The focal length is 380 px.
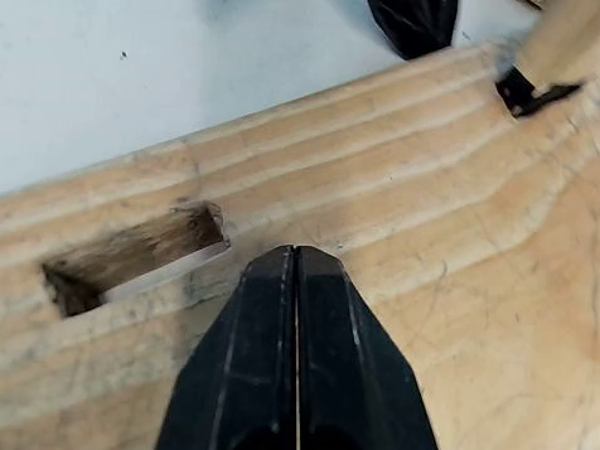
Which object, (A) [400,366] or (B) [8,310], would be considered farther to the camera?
(B) [8,310]

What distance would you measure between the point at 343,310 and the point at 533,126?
112 mm

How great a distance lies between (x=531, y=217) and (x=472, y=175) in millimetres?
22

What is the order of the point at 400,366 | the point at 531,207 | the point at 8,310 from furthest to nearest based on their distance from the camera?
the point at 531,207 → the point at 8,310 → the point at 400,366

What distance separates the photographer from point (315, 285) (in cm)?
7.8

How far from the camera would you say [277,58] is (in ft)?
0.541

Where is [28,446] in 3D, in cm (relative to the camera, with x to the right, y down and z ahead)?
(-5.7, 4.7, 7.6)

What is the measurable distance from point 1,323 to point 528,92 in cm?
16.9

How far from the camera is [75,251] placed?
9.8 cm

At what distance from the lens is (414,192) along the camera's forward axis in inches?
4.68

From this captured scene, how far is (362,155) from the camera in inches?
4.71

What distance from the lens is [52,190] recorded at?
100 millimetres

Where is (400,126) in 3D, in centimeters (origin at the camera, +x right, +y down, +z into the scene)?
(3.3, -3.2, 12.9)

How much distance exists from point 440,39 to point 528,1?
95 mm

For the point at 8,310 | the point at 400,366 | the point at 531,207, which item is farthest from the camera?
the point at 531,207

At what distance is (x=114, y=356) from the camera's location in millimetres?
85

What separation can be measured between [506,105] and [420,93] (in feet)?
0.103

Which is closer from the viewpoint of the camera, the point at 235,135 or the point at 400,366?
the point at 400,366

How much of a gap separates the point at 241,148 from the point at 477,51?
0.317 feet

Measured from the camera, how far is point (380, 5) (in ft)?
0.495

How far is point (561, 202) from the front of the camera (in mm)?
128

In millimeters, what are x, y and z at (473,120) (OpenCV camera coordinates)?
(59, -35, 135)

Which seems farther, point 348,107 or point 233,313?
point 348,107
